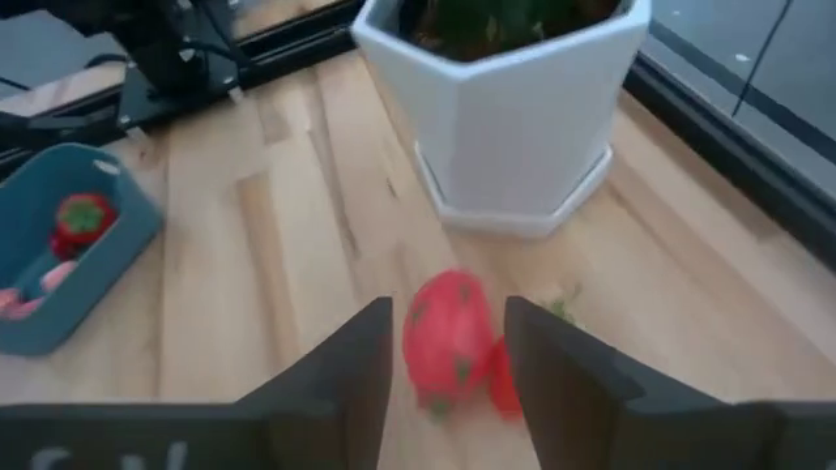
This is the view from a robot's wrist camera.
Left of the end effector or right of it, where's the white plant pot seen at [516, 124]?
=> Right
So if I just push forward from here, do I pass within 0.03 m of the red strawberry seen at [447, 342]?
=> No
Find the depth of the red strawberry seen at [447, 342].
=> 0.203 m
